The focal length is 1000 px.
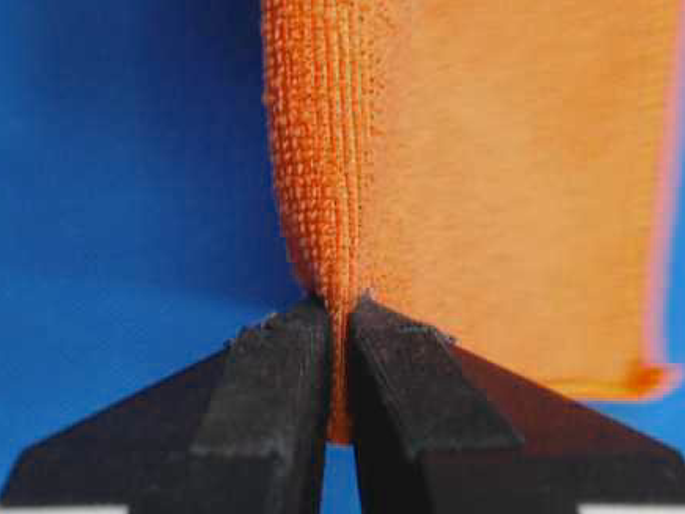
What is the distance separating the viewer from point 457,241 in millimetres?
238

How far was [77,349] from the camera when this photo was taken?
245 mm

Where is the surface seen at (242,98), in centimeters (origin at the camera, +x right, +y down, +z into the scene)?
(-2.5, -3.9, 24.6)

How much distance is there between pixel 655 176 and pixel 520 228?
0.036m

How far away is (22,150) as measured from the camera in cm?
23.9

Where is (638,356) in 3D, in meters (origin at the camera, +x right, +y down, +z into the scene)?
(0.073, 0.025, 0.250)

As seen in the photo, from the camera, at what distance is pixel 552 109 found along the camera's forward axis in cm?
23.7

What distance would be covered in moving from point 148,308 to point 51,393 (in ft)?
0.106

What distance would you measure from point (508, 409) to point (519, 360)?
153 millimetres

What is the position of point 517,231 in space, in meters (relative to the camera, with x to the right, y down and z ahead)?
(0.042, -0.006, 0.240)

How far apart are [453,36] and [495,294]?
61 millimetres

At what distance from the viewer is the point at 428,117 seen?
232mm

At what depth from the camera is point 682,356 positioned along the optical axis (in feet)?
0.872

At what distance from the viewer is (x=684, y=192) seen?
26.5 cm

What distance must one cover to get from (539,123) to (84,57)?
110 mm

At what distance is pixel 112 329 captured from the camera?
0.808 ft

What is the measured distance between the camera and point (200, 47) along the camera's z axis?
0.244m

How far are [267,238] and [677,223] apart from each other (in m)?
0.107
